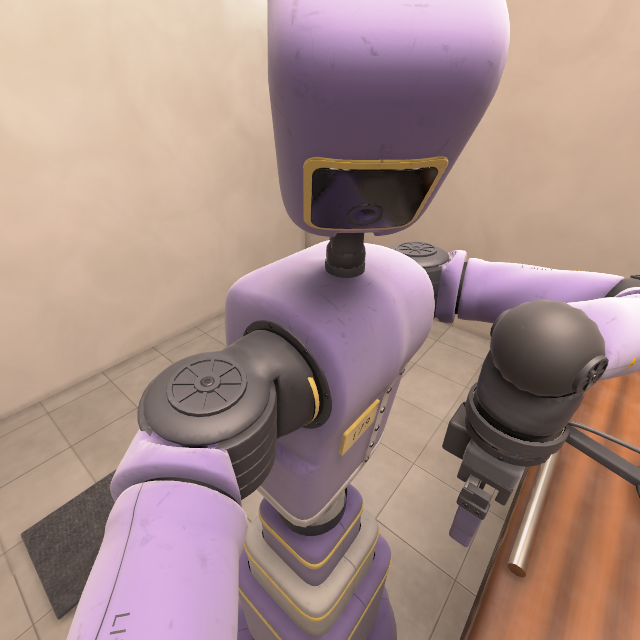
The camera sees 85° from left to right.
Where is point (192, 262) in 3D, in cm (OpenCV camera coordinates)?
(-79.3, -35.8, 216.2)

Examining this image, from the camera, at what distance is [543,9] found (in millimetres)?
1452

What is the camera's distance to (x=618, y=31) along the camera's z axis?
1.34m

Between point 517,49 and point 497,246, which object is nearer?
point 517,49

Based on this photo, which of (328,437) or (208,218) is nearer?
(328,437)

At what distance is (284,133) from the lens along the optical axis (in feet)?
0.57

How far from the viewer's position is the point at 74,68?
1426mm

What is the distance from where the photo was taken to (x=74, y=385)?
186.2cm

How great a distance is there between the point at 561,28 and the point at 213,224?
6.321ft

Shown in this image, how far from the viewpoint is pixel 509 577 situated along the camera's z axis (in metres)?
0.41

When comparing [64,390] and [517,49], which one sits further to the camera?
[64,390]

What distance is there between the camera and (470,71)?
5.54 inches

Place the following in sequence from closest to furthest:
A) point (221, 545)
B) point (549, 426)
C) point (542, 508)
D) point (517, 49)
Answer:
point (221, 545)
point (549, 426)
point (542, 508)
point (517, 49)

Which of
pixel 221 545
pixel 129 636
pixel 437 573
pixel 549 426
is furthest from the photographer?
pixel 437 573

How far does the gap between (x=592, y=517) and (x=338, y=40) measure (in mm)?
621

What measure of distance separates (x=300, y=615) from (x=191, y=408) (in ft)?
1.86

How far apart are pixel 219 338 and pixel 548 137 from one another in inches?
80.86

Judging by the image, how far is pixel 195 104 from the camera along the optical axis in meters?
1.84

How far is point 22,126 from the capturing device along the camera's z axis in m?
1.37

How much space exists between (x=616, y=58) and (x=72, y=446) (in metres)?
2.78

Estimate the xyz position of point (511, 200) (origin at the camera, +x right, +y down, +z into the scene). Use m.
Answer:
(1.000, -0.624, 1.814)

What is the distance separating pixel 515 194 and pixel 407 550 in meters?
1.71

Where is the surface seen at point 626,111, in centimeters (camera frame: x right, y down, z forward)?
(125.2, -85.2, 141.9)
